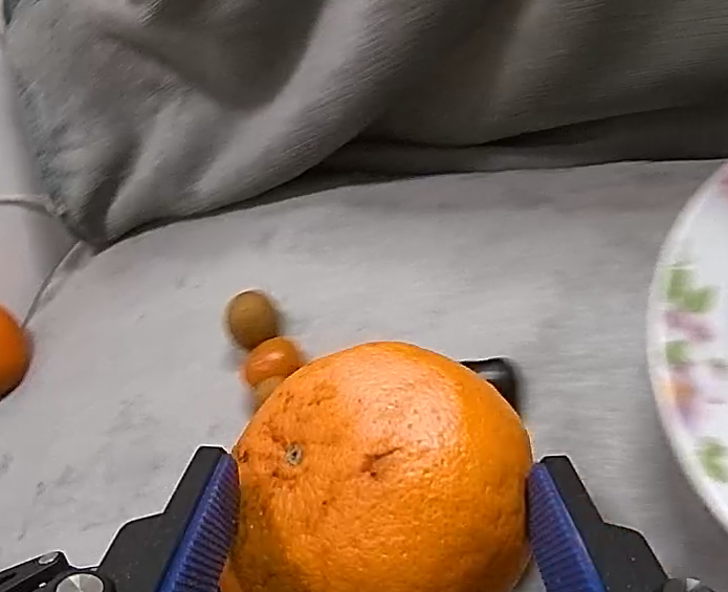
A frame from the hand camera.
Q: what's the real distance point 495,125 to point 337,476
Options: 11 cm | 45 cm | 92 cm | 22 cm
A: 22 cm
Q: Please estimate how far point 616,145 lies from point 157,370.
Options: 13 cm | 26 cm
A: 26 cm
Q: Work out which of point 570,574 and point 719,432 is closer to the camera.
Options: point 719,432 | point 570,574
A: point 570,574
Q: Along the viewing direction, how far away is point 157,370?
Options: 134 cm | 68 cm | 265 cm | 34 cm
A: 34 cm
